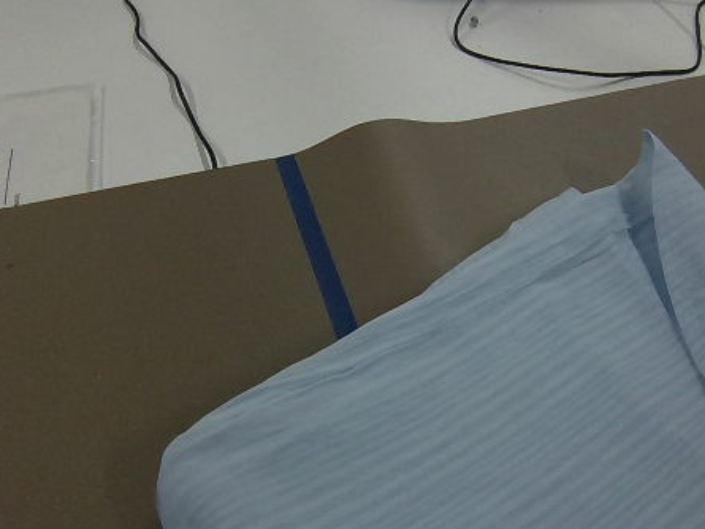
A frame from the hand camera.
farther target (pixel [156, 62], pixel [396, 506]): pixel [156, 62]
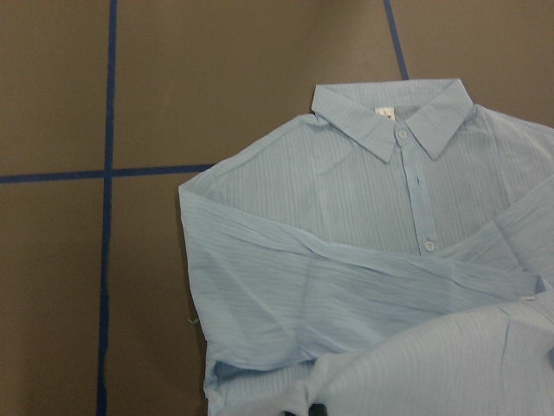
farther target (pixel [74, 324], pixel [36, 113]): pixel [36, 113]
